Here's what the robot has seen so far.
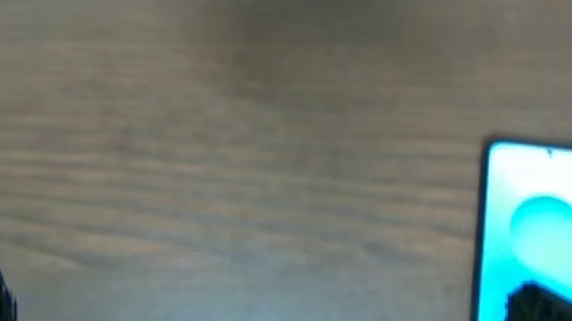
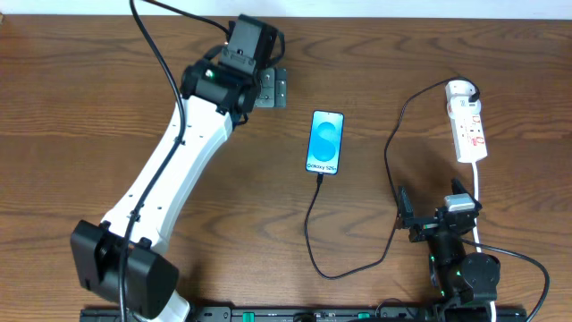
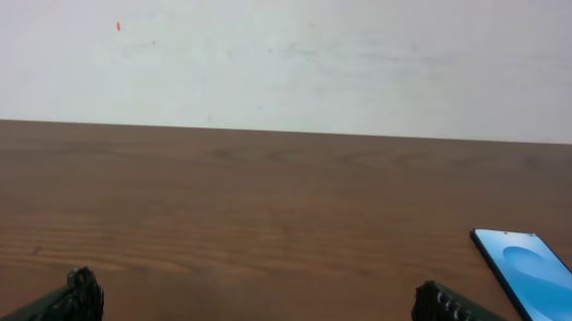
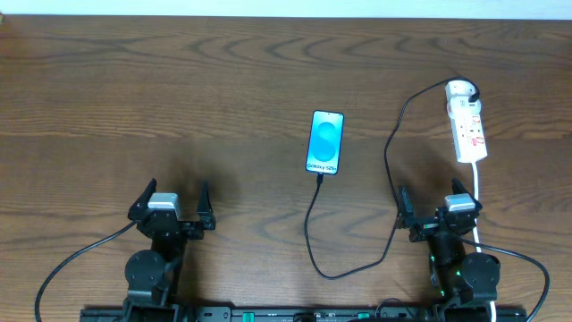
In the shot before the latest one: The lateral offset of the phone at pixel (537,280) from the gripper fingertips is 26.9 cm to the right.
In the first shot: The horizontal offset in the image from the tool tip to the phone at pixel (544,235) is 16.5 cm to the right.
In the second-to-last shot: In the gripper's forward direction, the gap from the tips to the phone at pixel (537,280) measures 17.3 cm.
